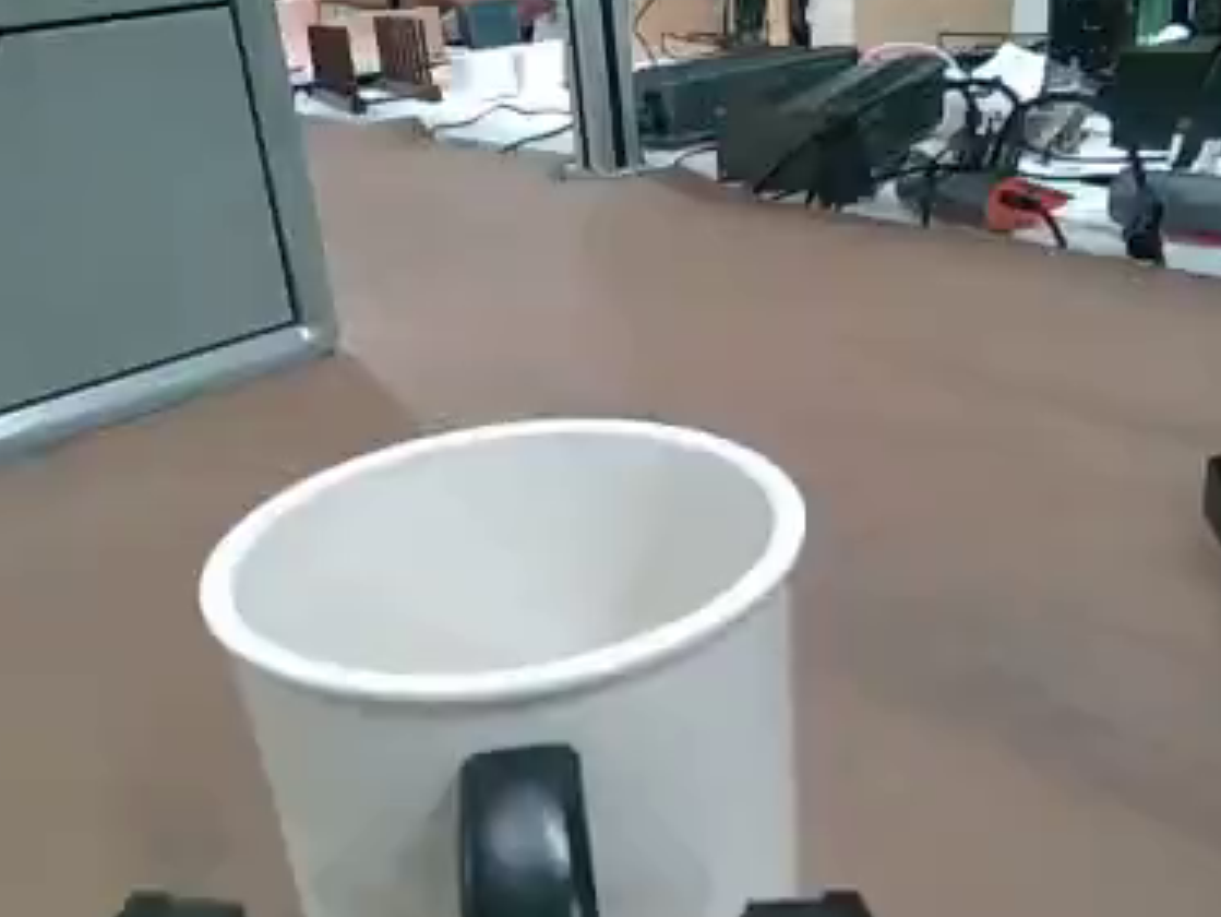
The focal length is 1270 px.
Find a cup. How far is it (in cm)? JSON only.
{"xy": [509, 633], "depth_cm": 25.6}
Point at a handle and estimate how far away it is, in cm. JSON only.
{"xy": [528, 895], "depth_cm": 14.9}
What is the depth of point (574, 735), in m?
0.166
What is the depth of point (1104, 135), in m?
0.963
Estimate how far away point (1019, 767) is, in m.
0.272
